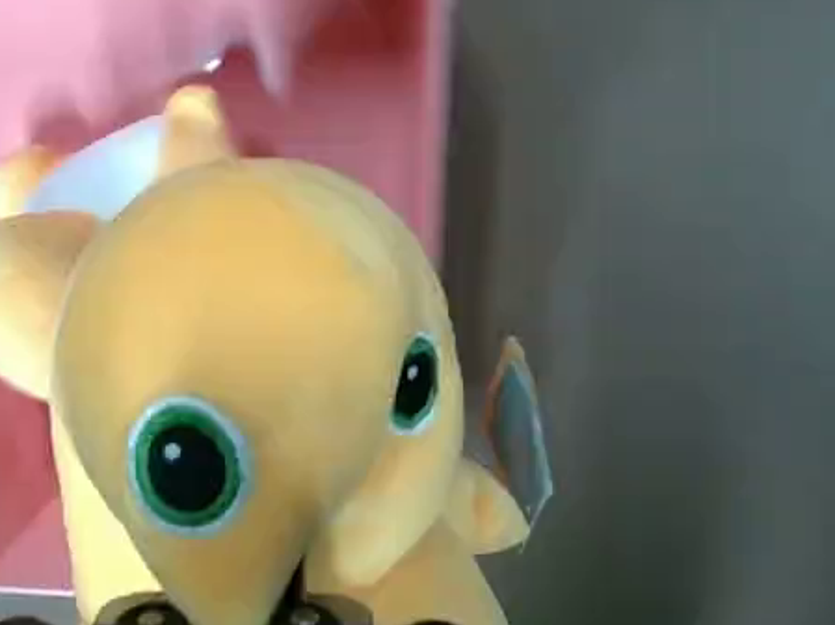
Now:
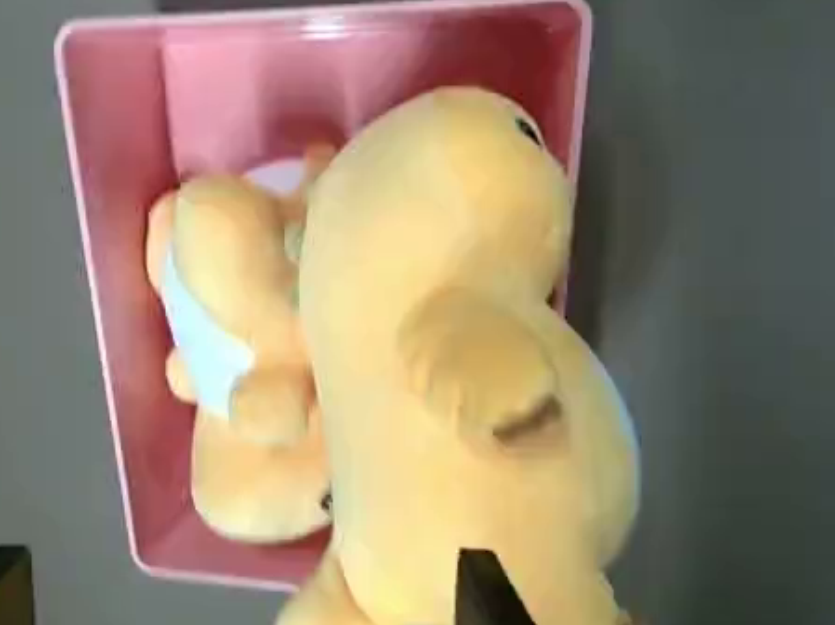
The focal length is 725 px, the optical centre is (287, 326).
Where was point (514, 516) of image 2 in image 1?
hidden
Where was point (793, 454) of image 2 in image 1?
[692, 409]
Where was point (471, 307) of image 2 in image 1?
hidden
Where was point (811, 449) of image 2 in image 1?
[711, 403]
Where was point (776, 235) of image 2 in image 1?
[678, 172]
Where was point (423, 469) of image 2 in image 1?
hidden
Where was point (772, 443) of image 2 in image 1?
[671, 399]
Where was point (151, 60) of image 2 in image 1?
out of view
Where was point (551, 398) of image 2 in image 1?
hidden
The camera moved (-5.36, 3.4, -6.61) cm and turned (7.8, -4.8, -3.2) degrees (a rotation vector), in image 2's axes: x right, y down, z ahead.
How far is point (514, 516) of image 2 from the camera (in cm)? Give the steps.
In image 1: hidden, so can't triangulate
Estimated depth ~ 24.5 cm
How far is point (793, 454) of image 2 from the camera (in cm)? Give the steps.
In image 1: (692, 409)
Lens distortion: small
Corrected for the turn = (692, 409) rotated by (-7.8, 4.8, 3.2) degrees = (780, 545)
Parallax in y = 545 - 454 = 91 px
Pixels from centre = 545 - 326 = 219 px
Depth = (focal length * move down - pixels from centre * move ahead) / parallax = (725 * 3.4 - 219 * (-6.61)) / 91 = (2465 - (-1447.59)) / 91 = 3912.59 / 91 = 43.0 cm
